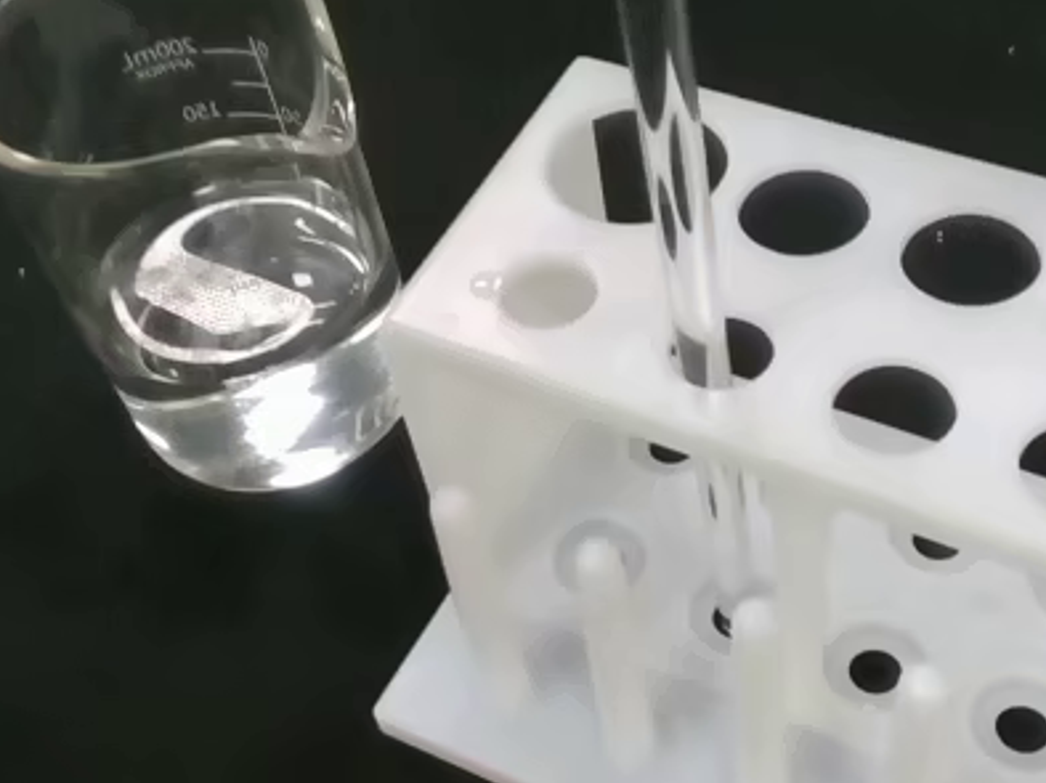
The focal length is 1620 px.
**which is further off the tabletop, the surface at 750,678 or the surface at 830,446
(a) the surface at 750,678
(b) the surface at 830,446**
b

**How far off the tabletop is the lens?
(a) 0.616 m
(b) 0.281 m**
b

